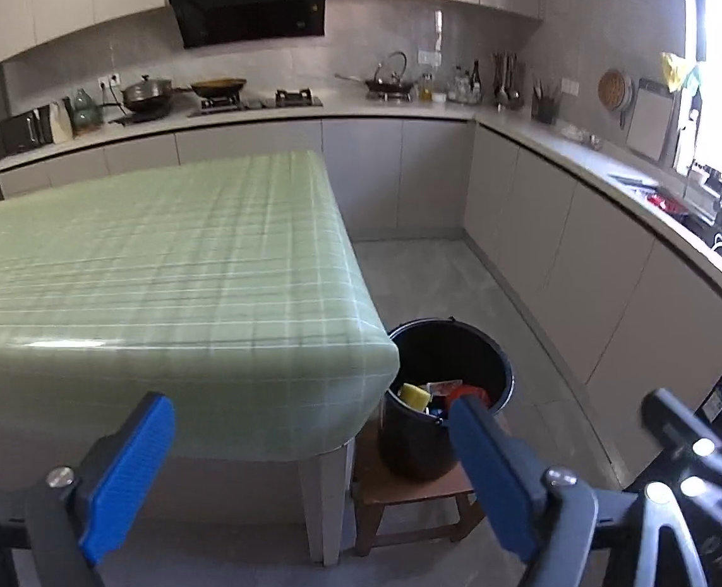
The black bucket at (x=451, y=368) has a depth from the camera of 0.75 m.
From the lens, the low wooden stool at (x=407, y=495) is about 0.67 m away.
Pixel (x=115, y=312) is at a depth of 0.39 m.
